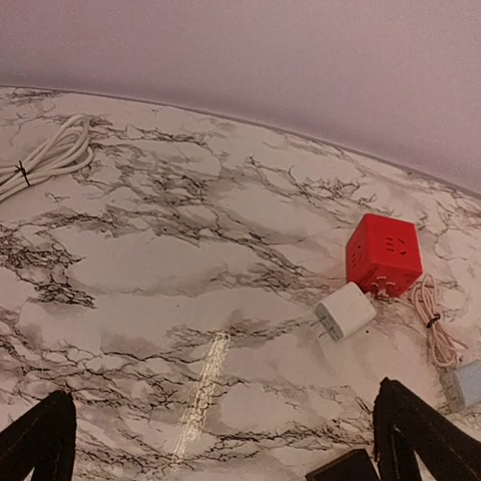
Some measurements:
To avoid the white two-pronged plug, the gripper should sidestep left.
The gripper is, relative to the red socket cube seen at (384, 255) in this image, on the left.
